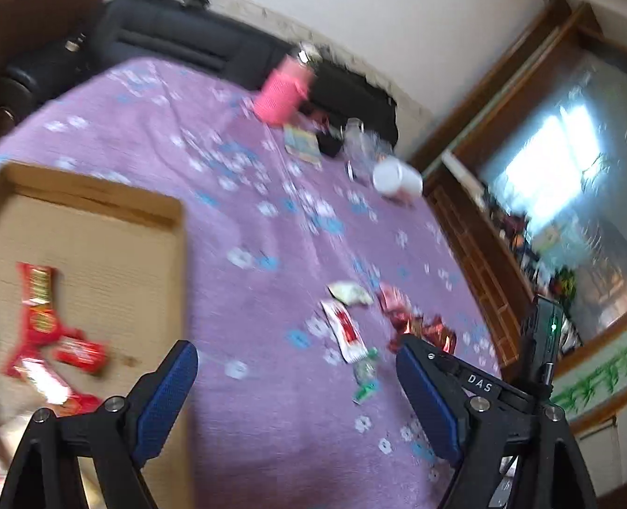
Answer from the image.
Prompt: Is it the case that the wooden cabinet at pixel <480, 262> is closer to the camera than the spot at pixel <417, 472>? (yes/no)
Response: No

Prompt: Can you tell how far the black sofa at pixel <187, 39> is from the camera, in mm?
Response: The black sofa at pixel <187, 39> sits about 998 millimetres away.

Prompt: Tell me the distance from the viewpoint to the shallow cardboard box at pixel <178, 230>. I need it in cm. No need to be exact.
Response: Approximately 25 centimetres.

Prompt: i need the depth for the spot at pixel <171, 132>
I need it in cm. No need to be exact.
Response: That's 35 centimetres.

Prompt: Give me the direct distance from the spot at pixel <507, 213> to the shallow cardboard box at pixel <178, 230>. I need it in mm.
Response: Roughly 1418 millimetres.

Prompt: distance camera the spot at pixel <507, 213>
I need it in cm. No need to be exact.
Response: 116 centimetres from the camera.

